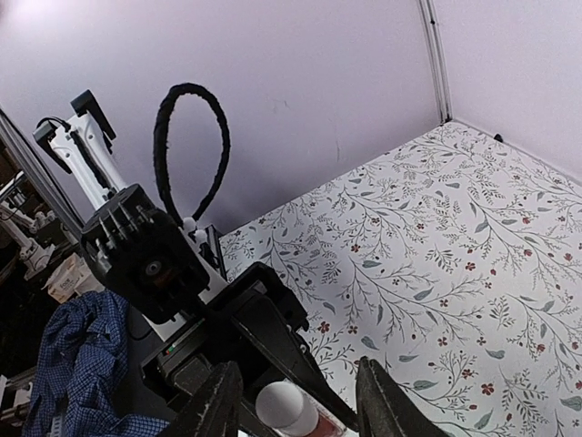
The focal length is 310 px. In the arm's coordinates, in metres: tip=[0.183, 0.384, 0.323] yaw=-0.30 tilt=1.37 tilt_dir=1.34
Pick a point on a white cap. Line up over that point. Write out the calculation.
White cap: at (284, 407)
Going straight down, the gripper lands at: (325, 404)
Error right in the picture ≈ -0.002 m
Error up in the picture ≈ -0.013 m
Picture right, in the arm's axes = (cos(yaw), sin(yaw)) = (cos(-0.30), sin(-0.30)) = (0.955, -0.296)
Picture up, in the arm's axes = (-sin(yaw), cos(yaw)) = (0.296, 0.955)
Move = error right × picture right + error up × picture up = -0.002 × (0.955, -0.296) + (-0.013) × (0.296, 0.955) = (-0.006, -0.012) m
New position = tip + move = (0.183, 0.384) + (-0.006, -0.012) = (0.177, 0.372) m
Length of the move = √((-0.006)² + (-0.012)²) = 0.013 m
Lined up to begin with (within 0.02 m)? 0.013 < 0.02, so yes
